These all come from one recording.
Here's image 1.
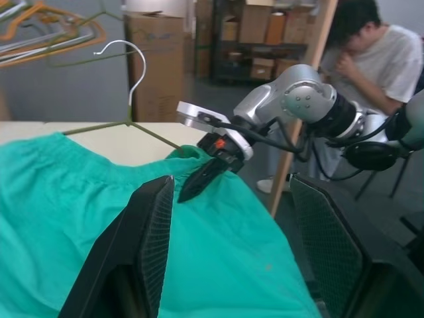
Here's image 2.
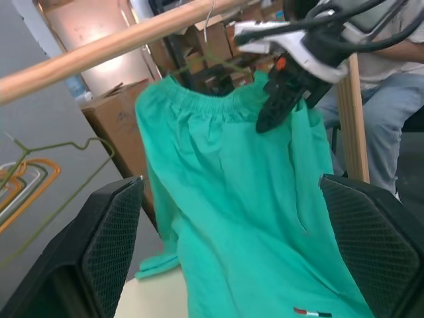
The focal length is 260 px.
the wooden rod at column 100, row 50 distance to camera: 12.1 in.
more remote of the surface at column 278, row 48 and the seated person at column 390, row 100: The seated person at column 390, row 100.
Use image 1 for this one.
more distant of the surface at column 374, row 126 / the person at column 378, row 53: The person at column 378, row 53.
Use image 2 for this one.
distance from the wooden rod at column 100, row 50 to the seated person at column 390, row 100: 37.8 in.
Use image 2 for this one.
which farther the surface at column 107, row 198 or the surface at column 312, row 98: The surface at column 312, row 98.
